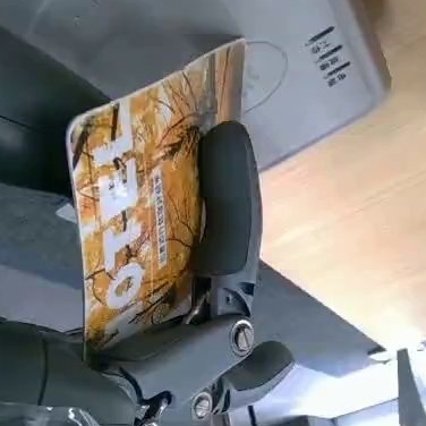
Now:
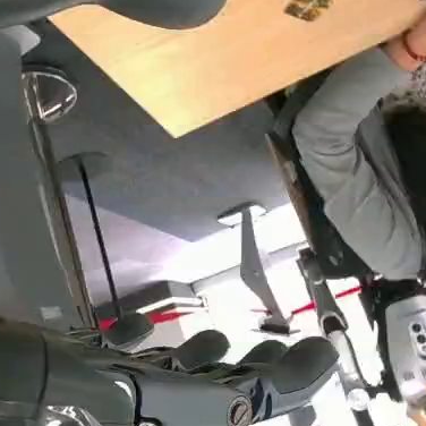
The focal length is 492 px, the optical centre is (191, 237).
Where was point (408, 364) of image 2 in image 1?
out of view
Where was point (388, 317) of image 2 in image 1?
out of view
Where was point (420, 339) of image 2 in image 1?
out of view
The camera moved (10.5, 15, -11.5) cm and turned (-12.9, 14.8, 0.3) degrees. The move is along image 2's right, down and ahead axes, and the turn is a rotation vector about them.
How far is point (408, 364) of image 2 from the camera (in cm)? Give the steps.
In image 1: out of view, so can't triangulate
Estimated depth ≈ 172.5 cm
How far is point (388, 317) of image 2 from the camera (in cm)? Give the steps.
In image 1: out of view, so can't triangulate
Estimated depth ≈ 180.1 cm
